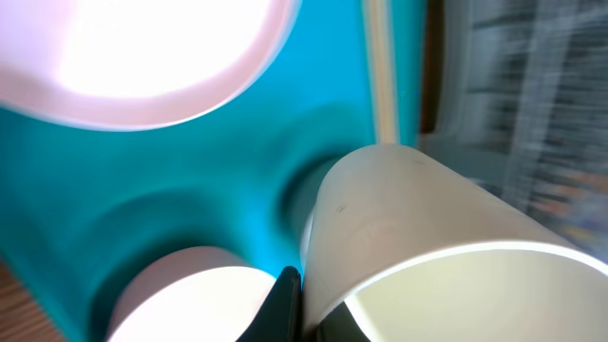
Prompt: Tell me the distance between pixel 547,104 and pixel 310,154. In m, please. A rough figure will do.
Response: 0.20 m

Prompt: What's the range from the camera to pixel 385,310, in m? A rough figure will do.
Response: 0.13 m

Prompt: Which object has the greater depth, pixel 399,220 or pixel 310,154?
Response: Pixel 310,154

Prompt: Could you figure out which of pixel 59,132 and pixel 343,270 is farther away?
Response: Pixel 59,132

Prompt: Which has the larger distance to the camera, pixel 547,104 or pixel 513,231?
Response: Pixel 547,104

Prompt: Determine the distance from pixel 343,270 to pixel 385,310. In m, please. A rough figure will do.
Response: 0.07 m

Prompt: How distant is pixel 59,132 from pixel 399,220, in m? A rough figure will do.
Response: 0.18 m

